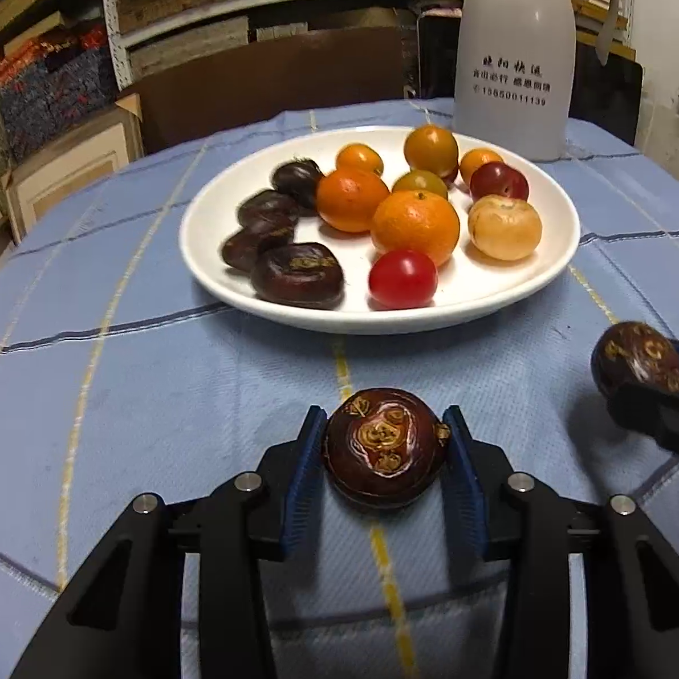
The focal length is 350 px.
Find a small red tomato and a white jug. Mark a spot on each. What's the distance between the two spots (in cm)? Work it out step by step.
Small red tomato: at (402, 277), depth ≈ 15.3 cm
White jug: at (516, 43), depth ≈ 24.0 cm
Offset in the image plane ≈ 28.7 cm
Depth offset = 24.0 - 15.3 = 8.7 cm
Distance = sqrt(offset in the image plane^2 + depth offset^2) = sqrt(28.7^2 + 8.7^2) = 30.0 cm
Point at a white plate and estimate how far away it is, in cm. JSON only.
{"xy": [475, 287], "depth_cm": 18.2}
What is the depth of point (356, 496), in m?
0.102
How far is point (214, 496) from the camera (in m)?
0.070
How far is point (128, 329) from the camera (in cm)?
17.9
